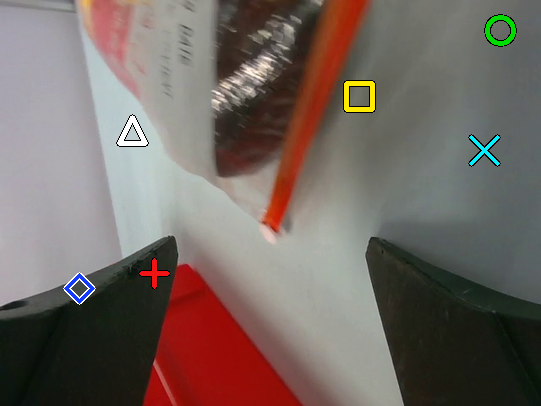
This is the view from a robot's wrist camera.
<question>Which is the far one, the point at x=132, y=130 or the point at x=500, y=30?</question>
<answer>the point at x=132, y=130</answer>
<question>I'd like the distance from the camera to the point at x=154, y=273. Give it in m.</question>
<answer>0.120 m</answer>
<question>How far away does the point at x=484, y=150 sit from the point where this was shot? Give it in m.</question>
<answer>0.109 m</answer>
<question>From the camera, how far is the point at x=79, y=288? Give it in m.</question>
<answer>0.087 m</answer>
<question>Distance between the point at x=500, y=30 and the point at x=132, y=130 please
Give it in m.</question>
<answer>0.439 m</answer>
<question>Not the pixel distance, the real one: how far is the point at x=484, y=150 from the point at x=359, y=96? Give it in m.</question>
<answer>0.056 m</answer>
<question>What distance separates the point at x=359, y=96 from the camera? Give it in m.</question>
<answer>0.144 m</answer>
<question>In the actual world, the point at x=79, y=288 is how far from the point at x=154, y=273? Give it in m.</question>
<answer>0.034 m</answer>
